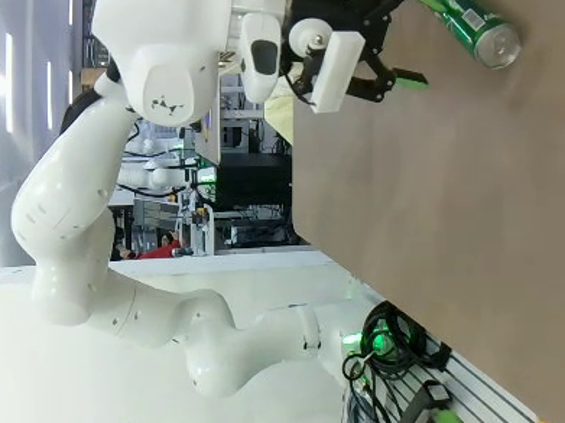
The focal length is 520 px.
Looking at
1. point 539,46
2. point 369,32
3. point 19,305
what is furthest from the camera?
point 19,305

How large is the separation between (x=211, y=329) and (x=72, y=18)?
15.930ft

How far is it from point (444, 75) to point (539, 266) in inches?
10.03

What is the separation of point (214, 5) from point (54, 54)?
178.50 inches

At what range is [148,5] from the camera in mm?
441

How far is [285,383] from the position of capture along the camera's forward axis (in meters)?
1.83

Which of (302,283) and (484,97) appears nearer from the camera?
(484,97)

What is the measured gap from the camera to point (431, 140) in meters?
0.62

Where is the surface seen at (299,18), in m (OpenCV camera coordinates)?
(0.017, -0.174, 0.449)

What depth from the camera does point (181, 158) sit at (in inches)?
114.08

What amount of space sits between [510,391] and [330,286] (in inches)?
58.45

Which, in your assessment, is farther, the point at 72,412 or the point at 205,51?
the point at 72,412

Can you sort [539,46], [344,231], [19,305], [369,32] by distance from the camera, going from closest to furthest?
[539,46] → [369,32] → [344,231] → [19,305]

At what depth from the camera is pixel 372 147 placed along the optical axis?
784mm

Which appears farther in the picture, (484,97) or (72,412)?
(72,412)

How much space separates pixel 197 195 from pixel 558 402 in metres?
2.38

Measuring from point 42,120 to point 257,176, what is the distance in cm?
242.3

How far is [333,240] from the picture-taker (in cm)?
94.6

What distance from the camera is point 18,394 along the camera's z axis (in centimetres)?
157.9

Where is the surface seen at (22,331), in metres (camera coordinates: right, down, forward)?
(-0.876, 0.392, 1.575)

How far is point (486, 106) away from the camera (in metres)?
0.52

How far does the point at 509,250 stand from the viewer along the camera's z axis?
1.604 feet

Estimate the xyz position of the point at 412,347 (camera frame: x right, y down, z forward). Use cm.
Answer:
(23.0, 23.4, 87.5)
